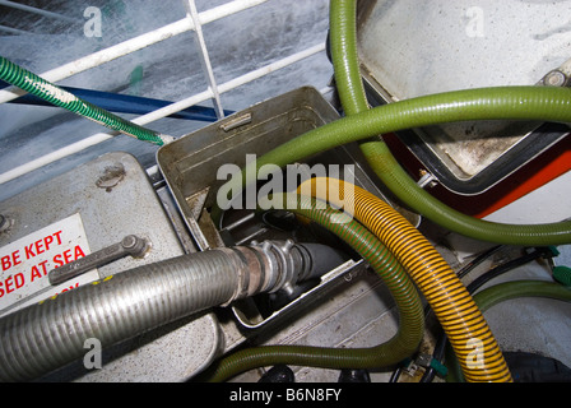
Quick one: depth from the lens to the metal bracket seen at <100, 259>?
0.710 metres
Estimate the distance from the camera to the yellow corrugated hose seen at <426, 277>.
0.756 metres
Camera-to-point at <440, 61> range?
0.893 metres
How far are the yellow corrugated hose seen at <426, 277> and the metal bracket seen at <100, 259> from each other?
0.636 metres
